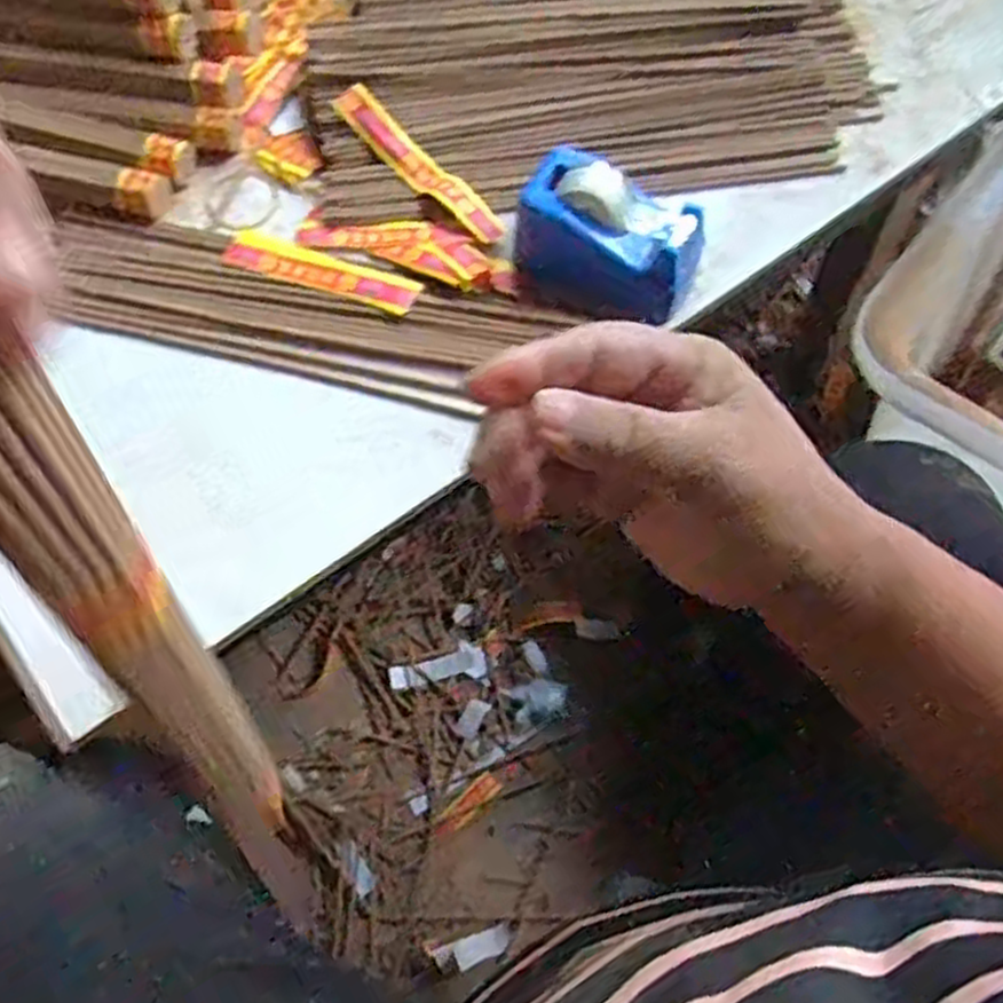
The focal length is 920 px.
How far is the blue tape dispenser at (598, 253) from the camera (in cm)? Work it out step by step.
Edges: (517, 208), (697, 268)
Physical size ≈ 10.4 cm
Size in pixels = sqrt((697 - 517)^2 + (268 - 208)^2) = 190 px
Distance = focal length * physical size / size in pixels = 920 * 10.4 / 190 = 50.4 cm
